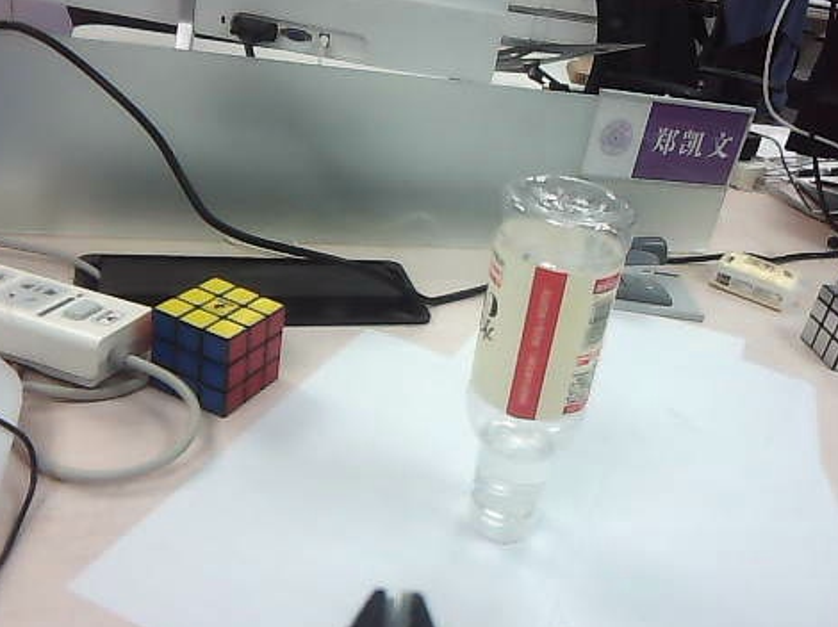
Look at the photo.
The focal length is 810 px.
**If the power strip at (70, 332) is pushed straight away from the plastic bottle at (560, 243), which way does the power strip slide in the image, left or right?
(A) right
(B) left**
B

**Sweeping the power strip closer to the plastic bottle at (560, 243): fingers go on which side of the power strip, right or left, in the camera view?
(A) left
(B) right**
A

